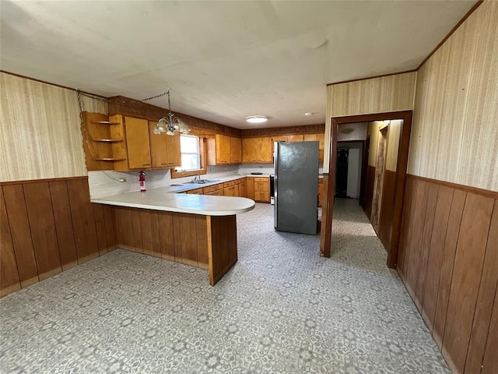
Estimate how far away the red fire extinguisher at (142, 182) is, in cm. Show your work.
Edge pixels: (142, 170), (143, 191)
Real size ≈ 36.9 cm
Apparent size = √((143 - 142)² + (191 - 170)²) = 21 px
Focal length ≈ 200 px
Distance = focal length · real size / apparent size = 200 · 36.9 / 21 = 351.4 cm
